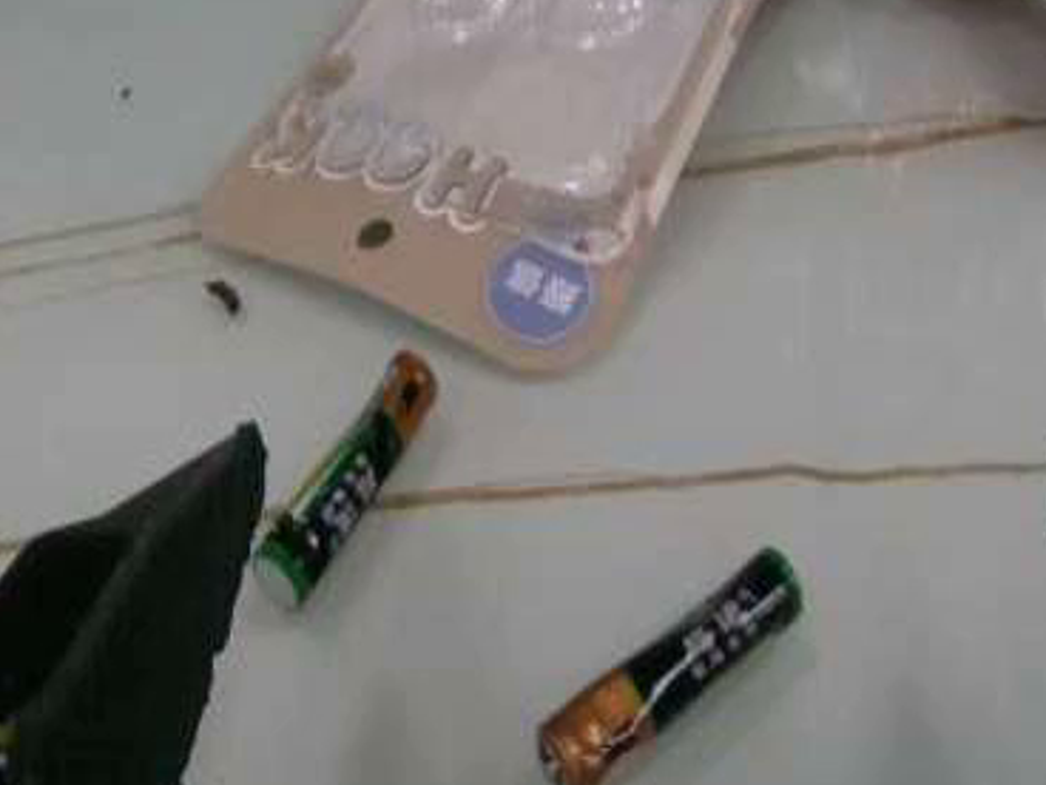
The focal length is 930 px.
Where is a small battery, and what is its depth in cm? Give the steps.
Location: (643, 695)
Edges: (549, 775), (790, 567)
Size in pixels = √((790 − 549)² + (775 − 567)²) = 318 px
Actual size ≈ 4.1 cm
Depth = focal length × actual size / size in pixels = 930 × 4.1 / 318 = 12.0 cm
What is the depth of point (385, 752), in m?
0.124
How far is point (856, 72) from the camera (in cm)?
22.1
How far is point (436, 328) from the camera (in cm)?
17.2
